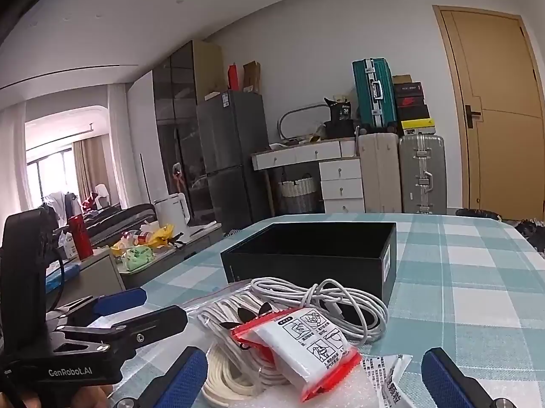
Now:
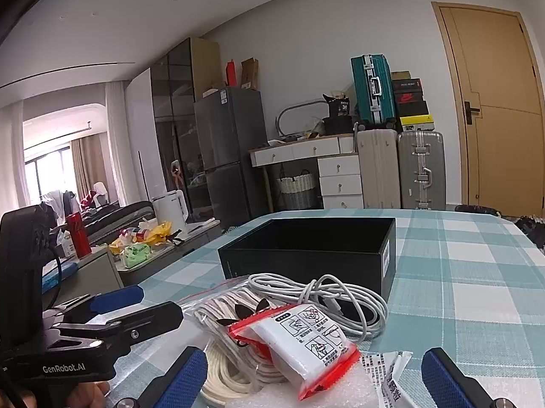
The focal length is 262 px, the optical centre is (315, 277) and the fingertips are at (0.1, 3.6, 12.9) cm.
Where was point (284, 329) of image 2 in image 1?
[286, 332]
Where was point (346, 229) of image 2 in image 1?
[347, 233]
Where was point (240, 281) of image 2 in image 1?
[242, 284]
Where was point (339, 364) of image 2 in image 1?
[341, 366]
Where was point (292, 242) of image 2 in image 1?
[294, 247]
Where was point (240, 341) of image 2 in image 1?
[243, 344]
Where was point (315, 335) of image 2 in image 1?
[317, 339]
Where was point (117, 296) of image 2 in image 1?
[120, 299]
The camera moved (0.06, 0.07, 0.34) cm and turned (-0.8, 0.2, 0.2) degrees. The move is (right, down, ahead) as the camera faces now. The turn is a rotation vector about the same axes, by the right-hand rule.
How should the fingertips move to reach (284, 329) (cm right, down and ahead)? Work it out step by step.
Same point in image 1: (286, 332)
Lens distortion: small
Without the rotation = (286, 332) rotated by (0.8, -0.2, -0.2) degrees = (285, 328)
Parallax in x = 285 - 284 = 1 px, too small to triangulate
Depth ≈ 15.1 cm
Right of the camera = (x - centre x) * depth / focal length = (284 - 315) * 15.1 / 262 = -1.8 cm
Down from the camera = (y - centre y) * depth / focal length = (329 - 277) * 15.1 / 262 = 3.0 cm
From the fingertips = (right, down, depth) - fingertips = (-1.8, 3.0, 15.1) - (0.1, 3.6, 12.9) = (-1.9, -0.6, 2.2) cm
Between the fingers? no
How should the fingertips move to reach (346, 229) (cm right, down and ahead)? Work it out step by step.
Same point in image 1: (347, 233)
Lens distortion: small
Without the rotation = (347, 233) rotated by (0.8, -0.2, -0.2) degrees = (346, 229)
Parallax in x = 346 - 346 = 0 px, too small to triangulate
Depth ≈ 32.9 cm
Right of the camera ≈ 4.0 cm
Down from the camera ≈ -6.2 cm
From the fingertips = (right, down, depth) - fingertips = (4.0, -6.2, 32.9) - (0.1, 3.6, 12.9) = (3.9, -9.8, 20.0) cm
Between the fingers? no
